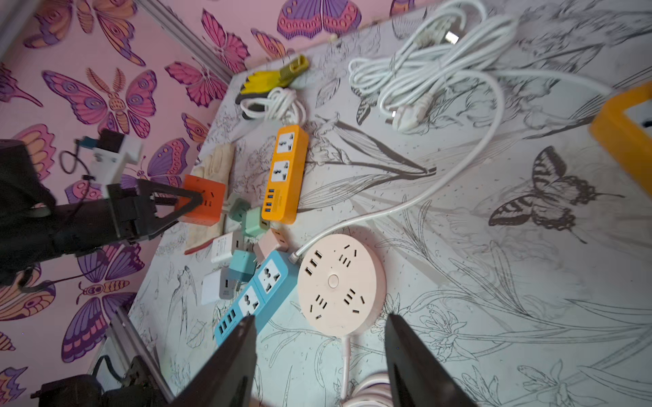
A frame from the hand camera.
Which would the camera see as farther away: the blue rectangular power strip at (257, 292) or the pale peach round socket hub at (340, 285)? The blue rectangular power strip is deeper.
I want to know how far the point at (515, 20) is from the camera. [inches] 9.9 inches from the camera.
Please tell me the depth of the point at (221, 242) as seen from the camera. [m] Approximately 0.431 meters.
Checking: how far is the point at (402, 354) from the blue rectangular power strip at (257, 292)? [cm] Roughly 29.6 centimeters.
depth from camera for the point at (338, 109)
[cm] Somewhere near 41.2 centimeters.
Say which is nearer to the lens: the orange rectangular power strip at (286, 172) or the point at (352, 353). the point at (352, 353)
